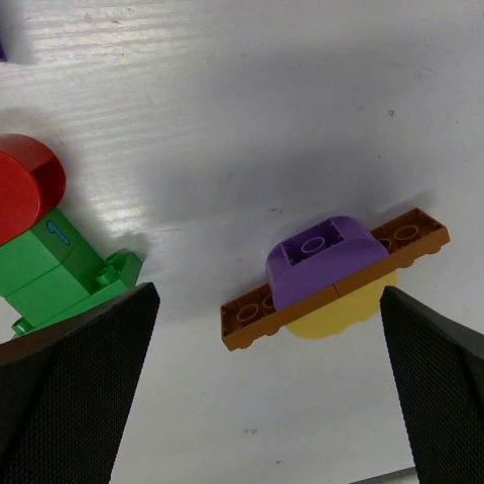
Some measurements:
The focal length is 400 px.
With the gripper at the image centre, which of its sides is less likely to bump the green lego located at (43, 247), left or right?
Answer:
right
In pixel coordinates, is x of the purple lego located at (308, 262) minus x of the green lego located at (43, 247) positive or negative?
Answer:
positive
